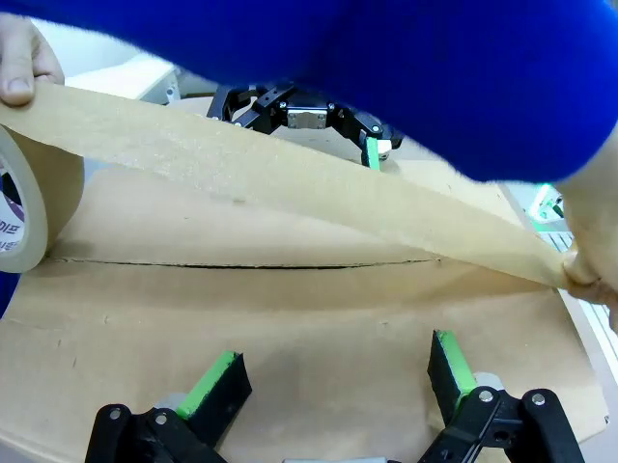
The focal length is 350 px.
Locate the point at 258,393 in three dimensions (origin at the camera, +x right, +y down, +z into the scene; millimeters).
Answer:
(-42, 104, 235)

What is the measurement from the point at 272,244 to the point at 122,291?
0.156m

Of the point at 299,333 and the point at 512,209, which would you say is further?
the point at 512,209

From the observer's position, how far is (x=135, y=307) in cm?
28.2

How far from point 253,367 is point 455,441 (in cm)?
18.5

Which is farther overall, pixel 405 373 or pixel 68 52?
pixel 68 52

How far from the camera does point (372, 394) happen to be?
0.237 meters

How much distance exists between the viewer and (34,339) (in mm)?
246

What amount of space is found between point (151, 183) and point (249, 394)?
0.332 metres

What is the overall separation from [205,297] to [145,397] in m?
0.103

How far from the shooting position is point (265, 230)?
1.204 feet

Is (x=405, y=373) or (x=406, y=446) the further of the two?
(x=405, y=373)

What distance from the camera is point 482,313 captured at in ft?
0.952

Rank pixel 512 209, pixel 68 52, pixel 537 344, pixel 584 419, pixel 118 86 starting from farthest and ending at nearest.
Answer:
pixel 68 52 → pixel 118 86 → pixel 512 209 → pixel 537 344 → pixel 584 419

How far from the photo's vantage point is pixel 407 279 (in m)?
0.321

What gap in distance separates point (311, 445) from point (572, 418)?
213 millimetres

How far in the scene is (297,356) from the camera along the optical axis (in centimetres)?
25.9

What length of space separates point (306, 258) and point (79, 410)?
244mm

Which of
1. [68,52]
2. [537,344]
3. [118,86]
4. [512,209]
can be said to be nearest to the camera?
[537,344]

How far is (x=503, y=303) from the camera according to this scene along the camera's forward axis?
0.979ft

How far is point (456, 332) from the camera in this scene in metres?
0.276

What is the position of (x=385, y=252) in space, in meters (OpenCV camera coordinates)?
(0.070, 0.003, 0.347)

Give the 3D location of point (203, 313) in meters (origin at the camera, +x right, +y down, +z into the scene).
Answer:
(-0.097, 0.055, 0.285)
